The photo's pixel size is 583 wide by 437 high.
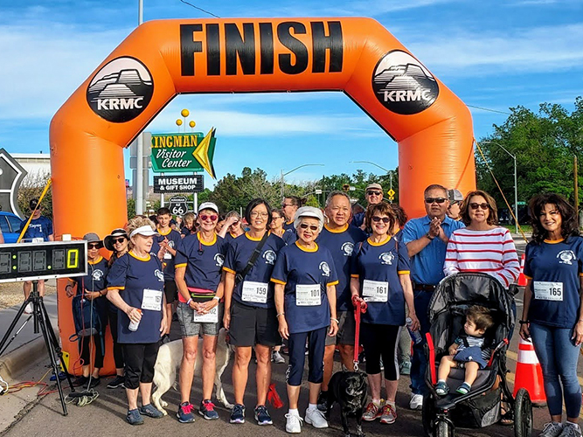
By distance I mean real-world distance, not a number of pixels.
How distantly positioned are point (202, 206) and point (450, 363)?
267cm

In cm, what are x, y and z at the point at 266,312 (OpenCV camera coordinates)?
(-22, 82, 524)

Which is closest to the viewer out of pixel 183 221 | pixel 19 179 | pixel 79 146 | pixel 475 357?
pixel 475 357

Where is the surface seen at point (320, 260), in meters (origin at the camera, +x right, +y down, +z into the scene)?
(0.24, 0.35, 5.07)

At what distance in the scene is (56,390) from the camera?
6239 mm

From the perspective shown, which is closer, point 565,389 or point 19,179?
point 565,389

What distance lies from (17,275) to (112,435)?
165 centimetres

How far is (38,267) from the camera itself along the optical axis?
17.7ft

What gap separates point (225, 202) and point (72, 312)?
200 ft

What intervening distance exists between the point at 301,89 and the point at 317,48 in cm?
55

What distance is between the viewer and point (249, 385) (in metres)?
6.42

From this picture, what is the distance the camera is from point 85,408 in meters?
5.68

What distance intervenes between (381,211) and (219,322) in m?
1.83

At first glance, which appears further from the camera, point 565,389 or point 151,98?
point 151,98

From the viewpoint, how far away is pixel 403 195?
7.24 meters

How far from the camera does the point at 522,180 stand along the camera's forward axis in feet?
209

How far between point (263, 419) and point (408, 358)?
7.97 ft

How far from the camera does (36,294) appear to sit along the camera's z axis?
5.65 m

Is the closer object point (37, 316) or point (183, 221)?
point (37, 316)

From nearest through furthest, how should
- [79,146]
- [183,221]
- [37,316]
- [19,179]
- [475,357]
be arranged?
[475,357] → [37,316] → [79,146] → [183,221] → [19,179]

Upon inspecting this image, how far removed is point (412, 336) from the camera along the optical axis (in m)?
5.50

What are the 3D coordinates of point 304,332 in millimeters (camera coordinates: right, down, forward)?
(110, 958, 5031)

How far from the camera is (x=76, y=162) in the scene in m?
6.71
